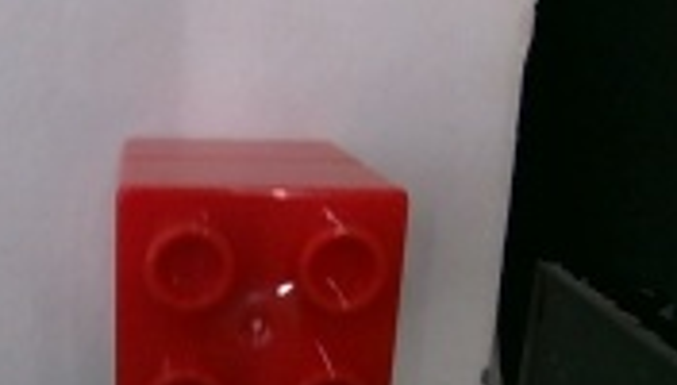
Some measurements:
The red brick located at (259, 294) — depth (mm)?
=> 90 millimetres.
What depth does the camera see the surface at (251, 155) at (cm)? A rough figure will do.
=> 11 centimetres.
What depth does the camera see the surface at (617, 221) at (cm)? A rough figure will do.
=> 24 centimetres.
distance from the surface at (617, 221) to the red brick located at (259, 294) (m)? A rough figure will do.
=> 0.17 metres.
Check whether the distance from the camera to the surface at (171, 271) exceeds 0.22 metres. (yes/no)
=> No.
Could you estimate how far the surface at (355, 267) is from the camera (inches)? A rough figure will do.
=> 4 inches.
